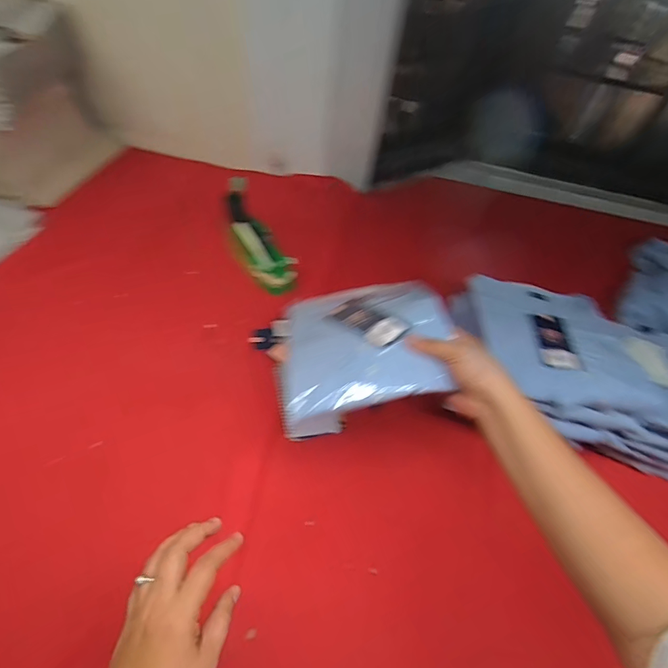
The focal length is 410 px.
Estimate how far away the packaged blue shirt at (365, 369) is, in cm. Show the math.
Endpoints: (279, 366), (451, 336)
Actual size ≈ 22.9 cm
Apparent size = √((451 - 279)² + (366 - 336)²) = 175 px
Depth = focal length × actual size / apparent size = 410 × 22.9 / 175 = 53.7 cm
